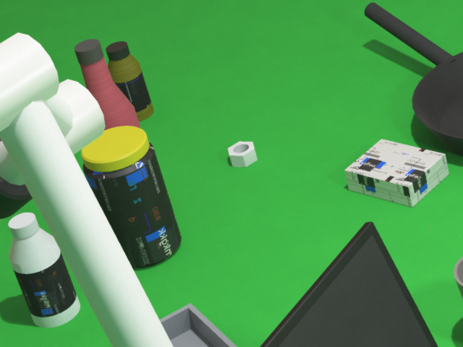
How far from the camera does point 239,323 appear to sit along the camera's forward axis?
1.515m

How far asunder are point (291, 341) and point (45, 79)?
305 millimetres

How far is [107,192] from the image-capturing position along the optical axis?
159.2 cm

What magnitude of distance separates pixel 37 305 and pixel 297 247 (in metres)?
0.293

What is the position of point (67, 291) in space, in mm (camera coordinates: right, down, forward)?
(-180, 130, 1584)

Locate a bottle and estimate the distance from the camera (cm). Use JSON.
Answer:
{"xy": [41, 273], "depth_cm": 155.5}

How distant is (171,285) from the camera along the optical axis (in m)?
1.605

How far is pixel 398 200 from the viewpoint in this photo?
1.629 m

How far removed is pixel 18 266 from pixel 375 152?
43.5 cm

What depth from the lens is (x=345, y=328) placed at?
4.050ft

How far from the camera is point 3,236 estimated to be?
1783 millimetres

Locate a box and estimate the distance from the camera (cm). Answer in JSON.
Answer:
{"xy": [396, 172], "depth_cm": 163.5}

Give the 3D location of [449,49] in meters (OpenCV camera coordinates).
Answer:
(0.289, -0.164, 1.914)

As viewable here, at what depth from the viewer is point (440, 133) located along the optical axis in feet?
5.427

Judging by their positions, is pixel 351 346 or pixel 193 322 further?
pixel 193 322

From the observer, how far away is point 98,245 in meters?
1.094

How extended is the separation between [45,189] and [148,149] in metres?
0.532

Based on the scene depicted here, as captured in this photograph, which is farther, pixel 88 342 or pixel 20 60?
pixel 88 342
